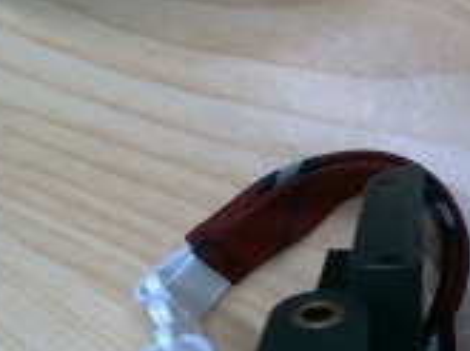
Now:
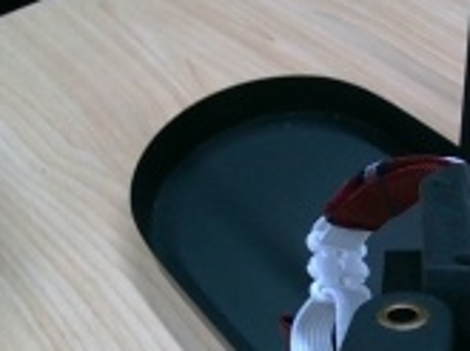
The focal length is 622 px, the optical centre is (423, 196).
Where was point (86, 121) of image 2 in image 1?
out of view
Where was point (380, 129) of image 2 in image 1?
out of view
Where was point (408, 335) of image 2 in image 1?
on the gripper
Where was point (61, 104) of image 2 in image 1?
out of view
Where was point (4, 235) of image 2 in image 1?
out of view
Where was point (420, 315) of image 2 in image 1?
on the gripper
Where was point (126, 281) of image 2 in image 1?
out of view
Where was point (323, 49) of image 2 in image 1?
out of view
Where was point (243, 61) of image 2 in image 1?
out of view
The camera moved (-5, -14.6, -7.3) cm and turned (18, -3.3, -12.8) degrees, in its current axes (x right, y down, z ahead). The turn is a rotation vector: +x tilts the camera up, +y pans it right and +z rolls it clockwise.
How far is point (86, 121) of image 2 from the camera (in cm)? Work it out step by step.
In image 1: out of view, so can't triangulate
Depth ≈ 39.4 cm
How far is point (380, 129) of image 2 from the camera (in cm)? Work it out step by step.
In image 1: out of view, so can't triangulate
Depth ≈ 37.8 cm
